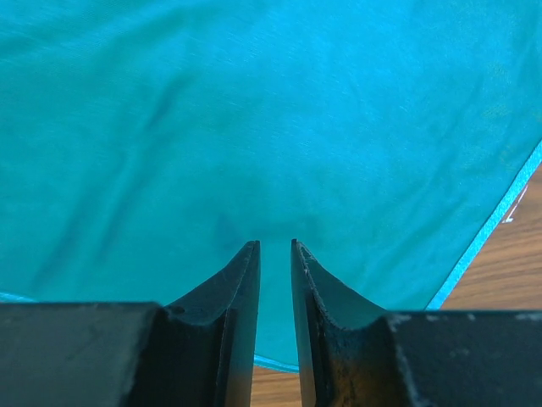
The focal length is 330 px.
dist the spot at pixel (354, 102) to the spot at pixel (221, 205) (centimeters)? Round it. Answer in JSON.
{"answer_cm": 9}
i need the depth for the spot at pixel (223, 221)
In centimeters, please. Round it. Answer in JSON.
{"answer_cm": 18}
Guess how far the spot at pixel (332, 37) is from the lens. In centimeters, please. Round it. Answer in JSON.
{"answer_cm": 15}
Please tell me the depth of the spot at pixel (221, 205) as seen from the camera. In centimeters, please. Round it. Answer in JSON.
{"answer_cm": 18}
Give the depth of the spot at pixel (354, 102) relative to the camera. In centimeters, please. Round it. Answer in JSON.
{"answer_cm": 16}
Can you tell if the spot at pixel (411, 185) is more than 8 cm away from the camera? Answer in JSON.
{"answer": true}
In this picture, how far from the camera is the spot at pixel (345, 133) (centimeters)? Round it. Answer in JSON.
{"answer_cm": 17}
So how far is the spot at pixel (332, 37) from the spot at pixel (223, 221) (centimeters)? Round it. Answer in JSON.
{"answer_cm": 10}
